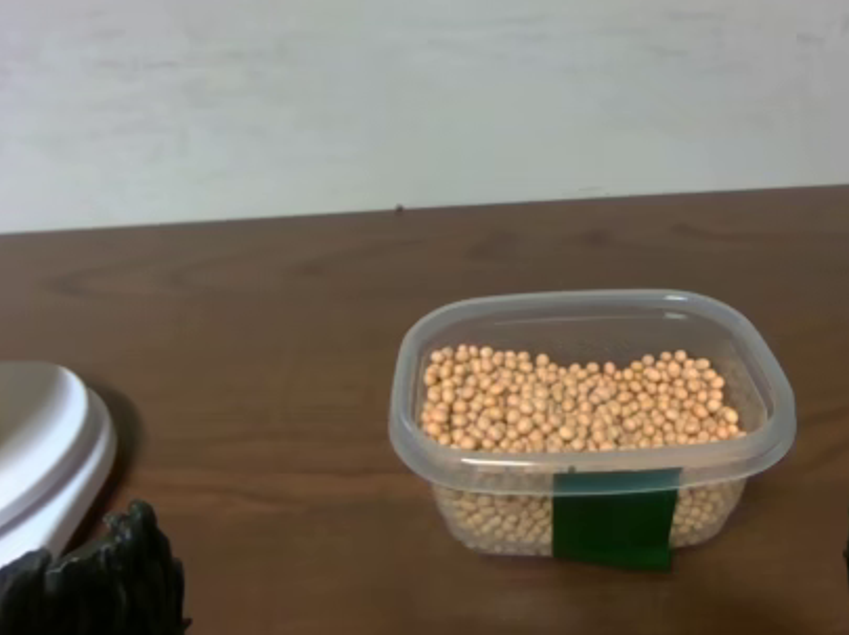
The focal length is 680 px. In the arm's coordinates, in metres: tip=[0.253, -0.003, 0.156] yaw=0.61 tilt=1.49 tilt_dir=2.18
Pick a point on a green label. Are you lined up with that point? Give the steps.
Green label: at (613, 527)
Going straight down, the gripper lands: below the image
Offset right in the image ≈ 0.045 m
Offset up in the image ≈ 0.125 m
Image right, in the arm's axes = (cos(yaw), sin(yaw)) = (cos(0.61), sin(0.61)) = (0.820, 0.573)
Image up, in the arm's axes = (-sin(yaw), cos(yaw)) = (-0.573, 0.820)
Move = offset right × image right + offset up × image up = 0.045 × (0.820, 0.573) + 0.125 × (-0.573, 0.820) = (-0.035, 0.128) m
Target = tip + move = (0.253, -0.003) + (-0.035, 0.128) = (0.218, 0.125) m
Length of the move = √((-0.035)² + 0.128²) = 0.133 m
Lined up (within 0.02 m)? 0.133 ≥ 0.02, so no
